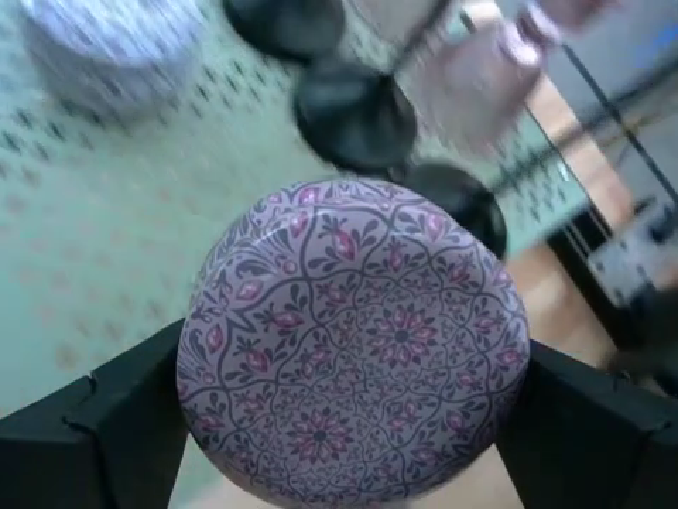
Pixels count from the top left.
> How far must I push the gripper forward so the fingertips line up with the rack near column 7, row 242 (millimeters)?
I'd say 52 mm.
> With respect to the gripper, is the rack located on the left or on the right?
Left for the rack.
> tool tip to the round pink-patterned holder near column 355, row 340, distance please
I need it in millimeters.
approx 31 mm
> Based on the wrist camera, what up or down move of the end effector aligns it with the rack (millimeters)?
Offset is 7 mm up.
